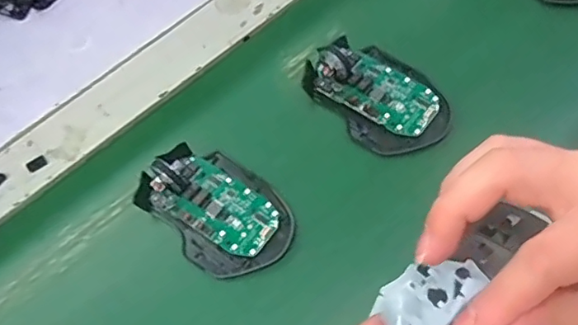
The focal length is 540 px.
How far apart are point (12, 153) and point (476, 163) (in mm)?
371

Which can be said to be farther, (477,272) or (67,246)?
(67,246)

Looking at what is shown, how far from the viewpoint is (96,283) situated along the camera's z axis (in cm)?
39.1

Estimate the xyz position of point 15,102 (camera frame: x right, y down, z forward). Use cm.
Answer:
(-21.4, -4.4, 47.9)

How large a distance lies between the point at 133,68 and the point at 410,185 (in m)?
0.247

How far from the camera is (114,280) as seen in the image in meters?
0.389

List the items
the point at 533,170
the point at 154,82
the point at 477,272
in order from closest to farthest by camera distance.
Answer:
1. the point at 533,170
2. the point at 477,272
3. the point at 154,82

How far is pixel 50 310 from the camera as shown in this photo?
38.6cm

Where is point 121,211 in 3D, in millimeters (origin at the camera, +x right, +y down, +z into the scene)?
(-119, 39, 415)

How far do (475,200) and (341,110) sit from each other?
21.7 centimetres

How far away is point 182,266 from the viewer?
0.381 metres

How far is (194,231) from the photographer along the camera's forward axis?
0.389 m

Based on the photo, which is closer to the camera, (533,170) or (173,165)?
(533,170)

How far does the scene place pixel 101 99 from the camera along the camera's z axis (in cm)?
46.4

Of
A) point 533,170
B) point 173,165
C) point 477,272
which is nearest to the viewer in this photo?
point 533,170

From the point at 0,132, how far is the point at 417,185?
328mm

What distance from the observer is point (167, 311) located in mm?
372

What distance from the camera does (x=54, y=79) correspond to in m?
0.483

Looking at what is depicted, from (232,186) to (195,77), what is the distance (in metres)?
0.113

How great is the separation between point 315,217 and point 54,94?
0.793 ft

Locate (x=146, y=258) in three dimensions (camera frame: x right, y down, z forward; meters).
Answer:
(-0.097, 0.069, 0.390)

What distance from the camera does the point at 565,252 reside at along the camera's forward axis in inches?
7.38

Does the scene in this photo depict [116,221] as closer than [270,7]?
Yes
